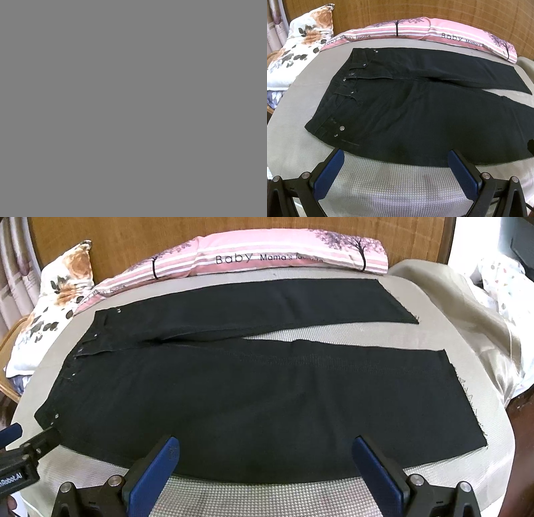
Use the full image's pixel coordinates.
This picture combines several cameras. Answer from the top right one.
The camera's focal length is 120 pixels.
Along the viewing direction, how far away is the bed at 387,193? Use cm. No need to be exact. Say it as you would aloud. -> fifteen centimetres
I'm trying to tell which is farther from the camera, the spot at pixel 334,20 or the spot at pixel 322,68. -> the spot at pixel 334,20
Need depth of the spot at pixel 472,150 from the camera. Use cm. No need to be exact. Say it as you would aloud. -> nineteen centimetres
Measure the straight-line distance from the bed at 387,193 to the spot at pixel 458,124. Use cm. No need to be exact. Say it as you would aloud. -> eighteen centimetres
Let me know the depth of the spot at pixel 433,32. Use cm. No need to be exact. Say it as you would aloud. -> forty-three centimetres
